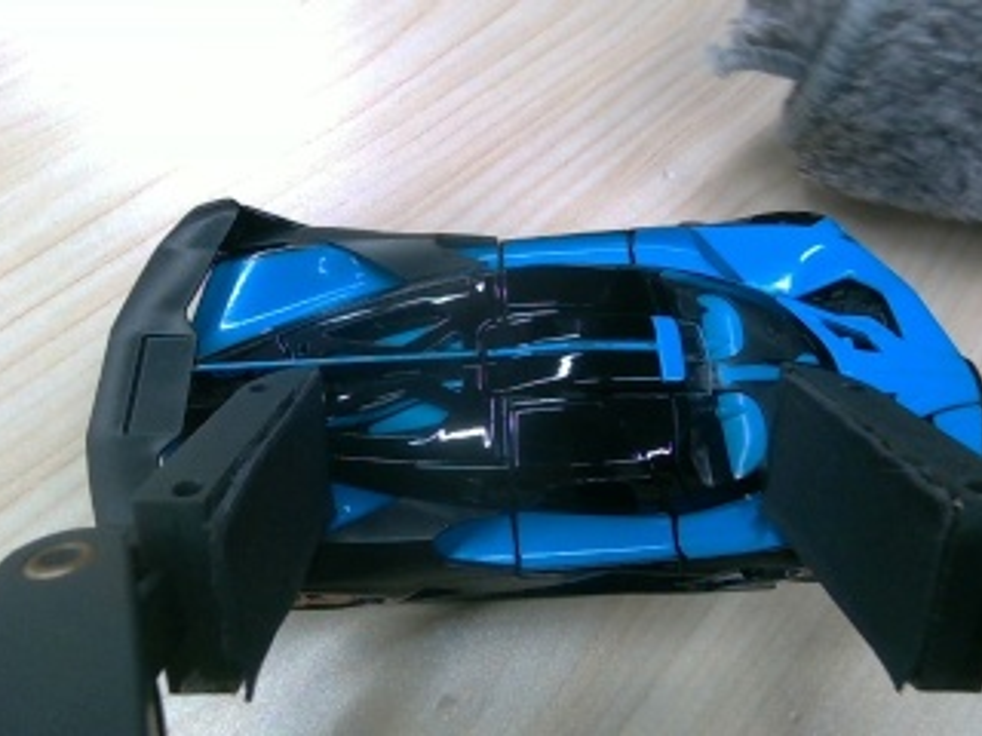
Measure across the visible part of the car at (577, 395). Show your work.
Real span ≈ 6.0 cm
Endpoints: (576, 588), (578, 233)
Span in pixels = √((578 − 576)² + (588 − 233)²) = 355 px
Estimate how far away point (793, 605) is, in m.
0.12
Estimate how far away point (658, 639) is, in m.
0.12
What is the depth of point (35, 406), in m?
0.14
